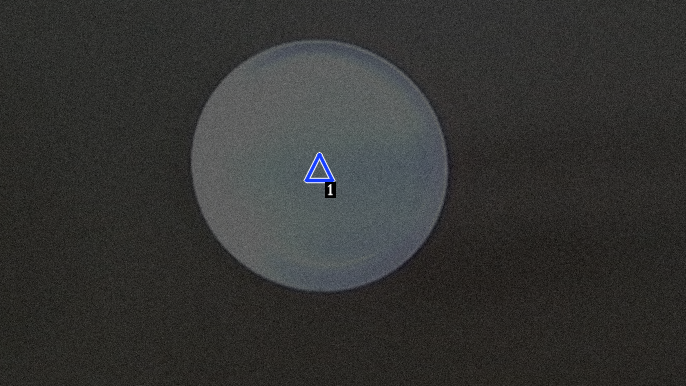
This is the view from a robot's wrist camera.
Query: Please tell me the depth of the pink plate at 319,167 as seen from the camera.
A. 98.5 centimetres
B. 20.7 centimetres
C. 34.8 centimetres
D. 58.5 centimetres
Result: D. 58.5 centimetres
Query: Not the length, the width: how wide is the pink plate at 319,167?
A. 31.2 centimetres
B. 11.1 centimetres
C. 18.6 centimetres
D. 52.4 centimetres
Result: C. 18.6 centimetres
